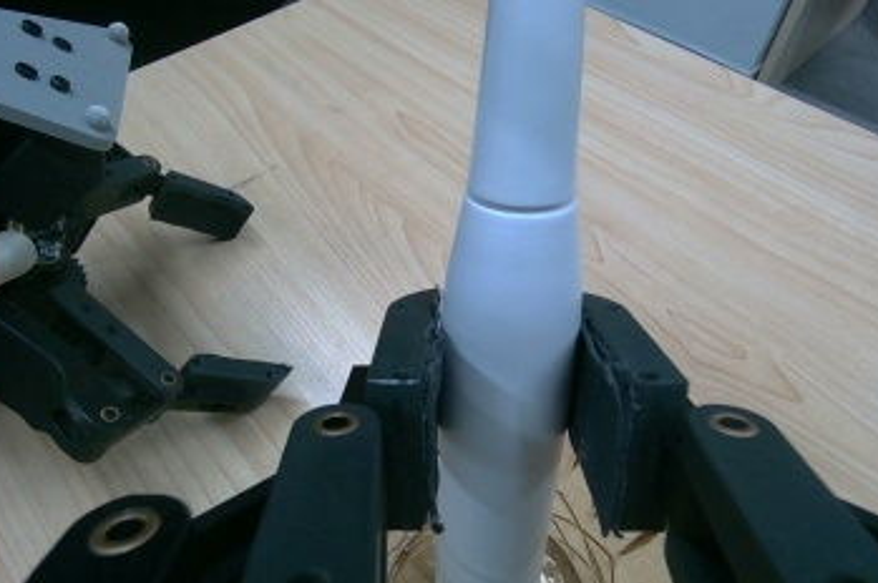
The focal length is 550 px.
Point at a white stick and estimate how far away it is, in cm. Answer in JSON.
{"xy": [511, 295], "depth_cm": 8.3}
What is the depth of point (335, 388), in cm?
22.4
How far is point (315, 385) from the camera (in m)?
0.23
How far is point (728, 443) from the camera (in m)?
0.07
